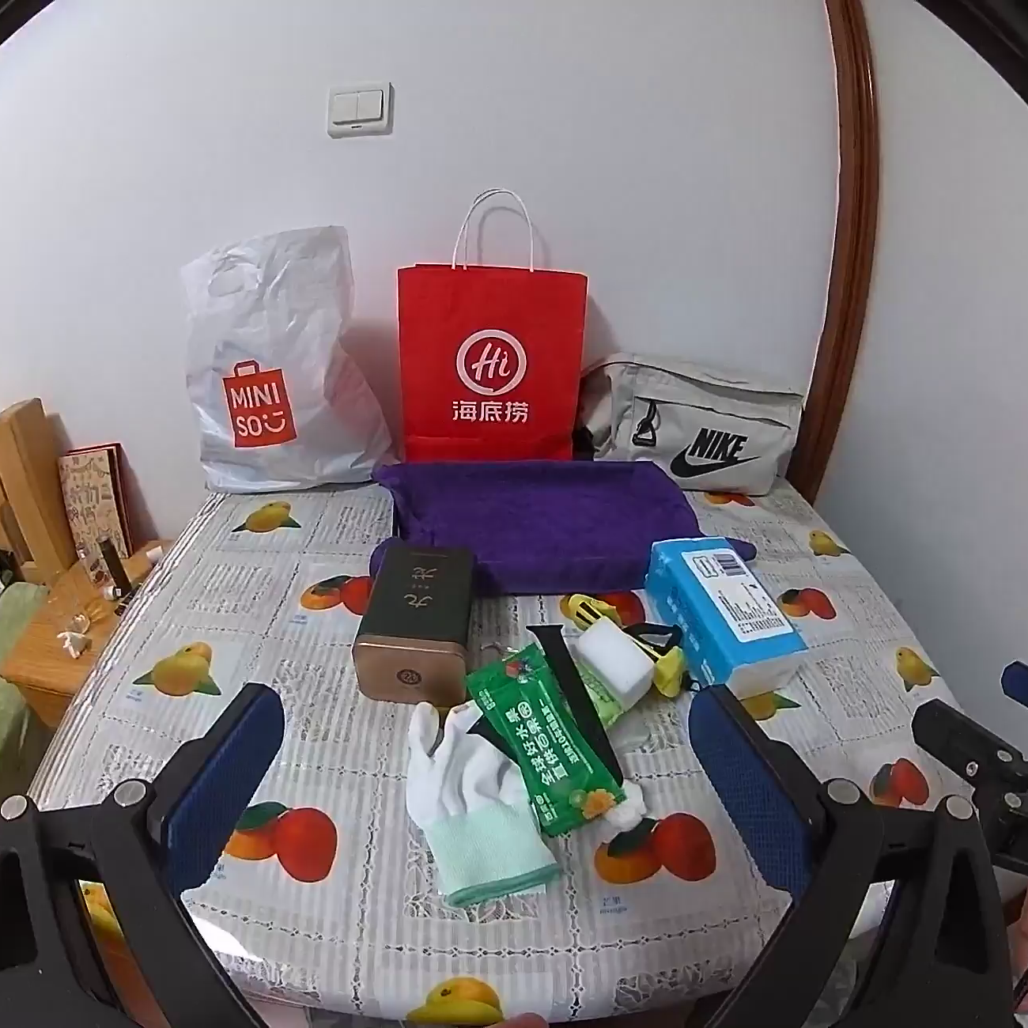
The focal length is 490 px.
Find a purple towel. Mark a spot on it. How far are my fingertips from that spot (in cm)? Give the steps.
Where the fingertips would meet: pixel (486, 676), depth ≈ 13.1 cm
Purple towel: pixel (542, 526), depth ≈ 55.0 cm
Forward = object depth − fingertip depth = 55.0 − 13.1 = 41.9 cm
Right of the fingertips ≈ 6.2 cm
Down from the fingertips ≈ -6.1 cm
Distance = √(forward² + right² + down²) = √(41.9² + 6.2² + (-6.1)²) = 42.8 cm
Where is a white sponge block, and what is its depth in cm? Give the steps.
Position in the image: (603, 648)
Edge pixels: (598, 676), (637, 644)
Size in the image = √((637 − 598)² + (676 − 644)²) = 50 px
True size ≈ 3.2 cm
Depth = focal length × true size / size in the image = 490 × 3.2 / 50 = 31.4 cm
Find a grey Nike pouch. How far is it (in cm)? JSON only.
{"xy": [717, 429], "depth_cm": 60.3}
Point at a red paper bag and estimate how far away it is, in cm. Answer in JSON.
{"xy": [489, 341], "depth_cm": 54.8}
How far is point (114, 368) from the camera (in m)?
0.607
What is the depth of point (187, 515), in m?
0.779
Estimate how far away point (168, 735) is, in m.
0.296
